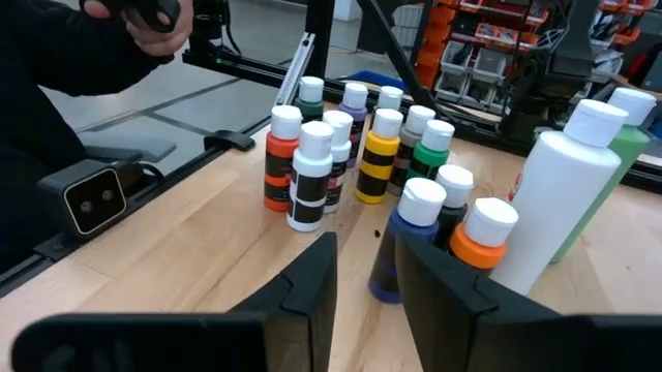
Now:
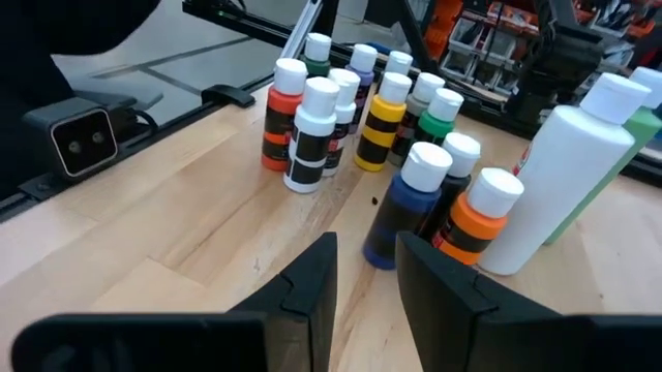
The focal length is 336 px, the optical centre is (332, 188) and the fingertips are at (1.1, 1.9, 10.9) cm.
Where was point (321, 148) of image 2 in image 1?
[320, 188]
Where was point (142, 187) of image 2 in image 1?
[151, 238]
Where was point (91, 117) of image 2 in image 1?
[100, 177]
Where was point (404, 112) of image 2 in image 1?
[399, 144]
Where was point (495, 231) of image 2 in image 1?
[496, 260]
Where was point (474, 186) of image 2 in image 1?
[470, 217]
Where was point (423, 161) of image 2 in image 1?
[417, 197]
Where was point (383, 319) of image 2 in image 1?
[393, 354]
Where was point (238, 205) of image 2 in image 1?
[244, 249]
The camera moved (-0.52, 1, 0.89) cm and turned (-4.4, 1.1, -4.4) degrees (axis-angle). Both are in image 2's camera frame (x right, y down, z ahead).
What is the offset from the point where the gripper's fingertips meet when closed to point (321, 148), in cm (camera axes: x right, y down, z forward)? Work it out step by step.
Match in image 1: (320, 188)
Lens distortion: small, but the parallax is too slight for a reliable depth
Depth ~ 27.6 cm
Right of the camera = (x - centre x) * depth / focal length = (321 - 332) * 27.6 / 336 = -0.9 cm
Down from the camera = (y - centre y) * depth / focal length = (148 - 188) * 27.6 / 336 = -3.3 cm
Offset = (right, down, depth) - fingertips = (-0.9, -3.3, 27.6) - (1.1, 1.9, 10.9) = (-2.0, -5.2, 16.7) cm
Between the fingers? no
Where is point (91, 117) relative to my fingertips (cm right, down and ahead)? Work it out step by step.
Match in image 1: (100, 177)
Lens distortion: small, but the parallax is too slight for a reliable depth
Depth ~ 24.3 cm
Right of the camera ~ -17.6 cm
Down from the camera ~ -5.2 cm
Offset = (right, down, depth) - fingertips = (-17.6, -5.2, 24.3) - (1.1, 1.9, 10.9) = (-18.7, -7.1, 13.4) cm
Between the fingers? no
